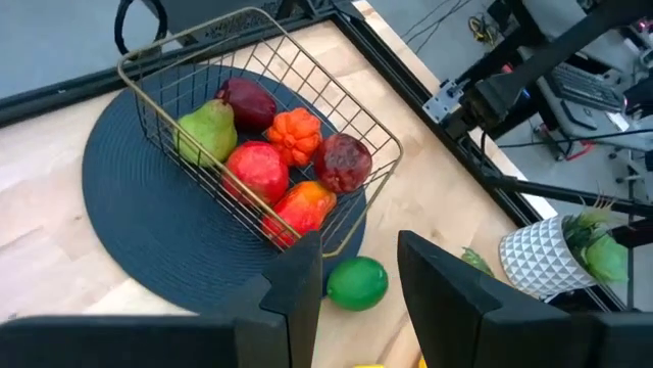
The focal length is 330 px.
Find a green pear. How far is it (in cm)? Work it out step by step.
Location: (207, 130)
Endpoints: (179, 153), (234, 119)
Size in the image = √((234 − 179)² + (153 − 119)²) = 65 px
Actual size ≈ 7.5 cm
Depth = focal length × actual size / size in the image = 330 × 7.5 / 65 = 38.1 cm
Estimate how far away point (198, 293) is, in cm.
36.2
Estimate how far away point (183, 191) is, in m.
0.40
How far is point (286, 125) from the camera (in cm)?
44.9
